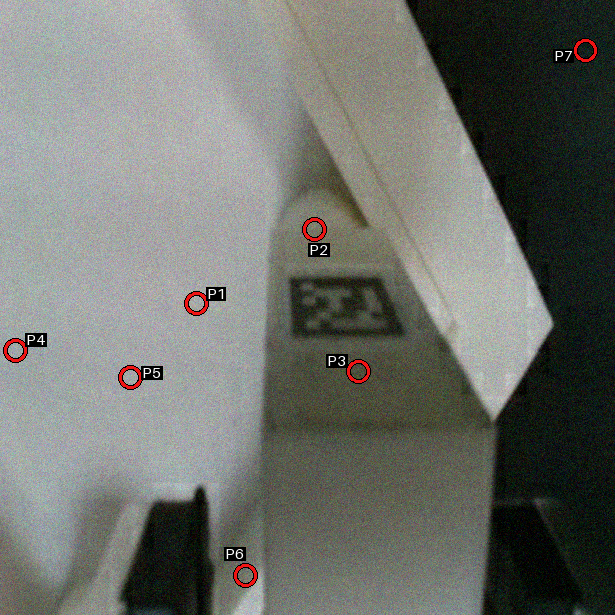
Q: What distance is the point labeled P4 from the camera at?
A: 5.5 inches
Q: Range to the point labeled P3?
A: 2.5 inches
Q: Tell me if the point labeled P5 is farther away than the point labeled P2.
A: yes
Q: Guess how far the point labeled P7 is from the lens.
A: 5.4 inches
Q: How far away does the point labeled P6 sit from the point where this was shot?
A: 5.5 inches
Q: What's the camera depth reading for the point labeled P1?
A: 5.5 inches
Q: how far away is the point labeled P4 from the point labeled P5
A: 1.4 inches
